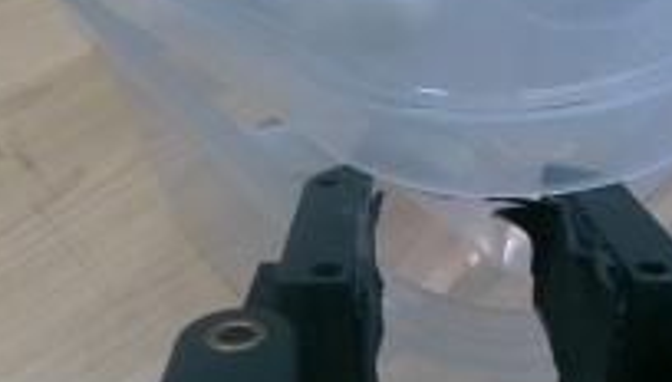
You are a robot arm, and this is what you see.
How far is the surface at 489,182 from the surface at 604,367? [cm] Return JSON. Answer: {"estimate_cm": 3.3}
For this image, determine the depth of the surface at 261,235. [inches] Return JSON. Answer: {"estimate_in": 7.8}
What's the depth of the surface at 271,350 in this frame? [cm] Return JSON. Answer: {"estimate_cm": 7.5}
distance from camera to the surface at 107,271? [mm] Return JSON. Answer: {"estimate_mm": 255}
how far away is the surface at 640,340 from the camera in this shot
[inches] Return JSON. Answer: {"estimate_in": 3.1}
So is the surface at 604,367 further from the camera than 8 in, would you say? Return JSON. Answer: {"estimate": false}
